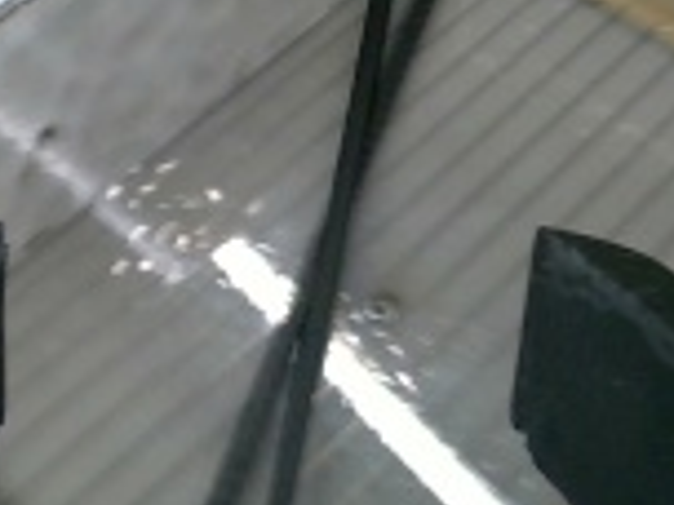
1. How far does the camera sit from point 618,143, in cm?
25.7 cm
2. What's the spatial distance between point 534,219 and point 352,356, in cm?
5.8 cm
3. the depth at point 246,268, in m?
0.239 m
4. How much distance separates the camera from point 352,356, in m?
0.227 m
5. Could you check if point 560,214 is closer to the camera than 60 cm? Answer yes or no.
yes
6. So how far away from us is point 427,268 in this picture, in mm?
239 mm
